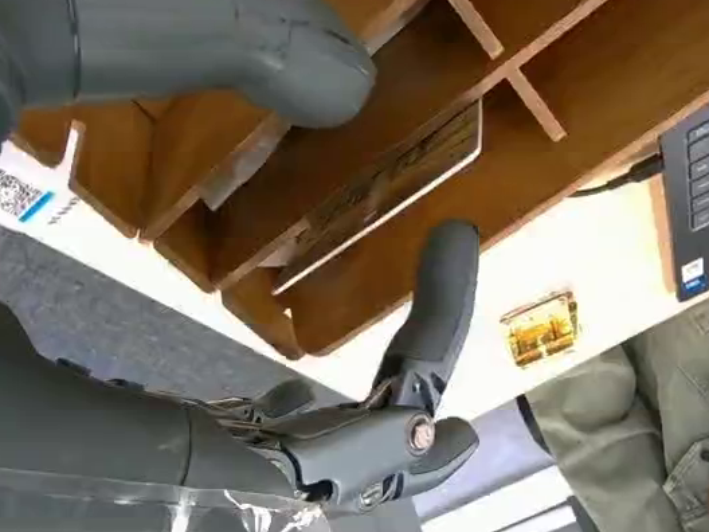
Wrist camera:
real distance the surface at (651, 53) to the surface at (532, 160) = 38 mm
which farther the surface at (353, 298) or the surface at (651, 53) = the surface at (353, 298)
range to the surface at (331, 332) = 179 mm
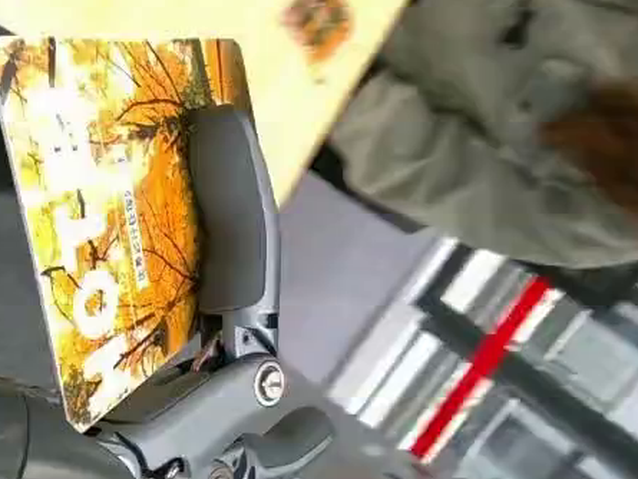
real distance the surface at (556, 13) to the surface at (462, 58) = 113 mm
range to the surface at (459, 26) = 826 mm
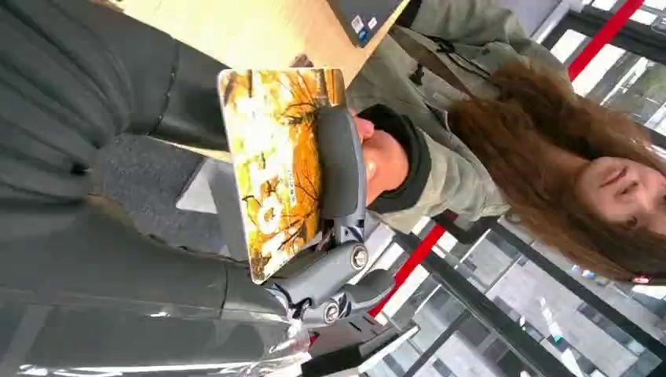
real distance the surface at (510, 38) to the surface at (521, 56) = 70 mm
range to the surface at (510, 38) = 794 mm
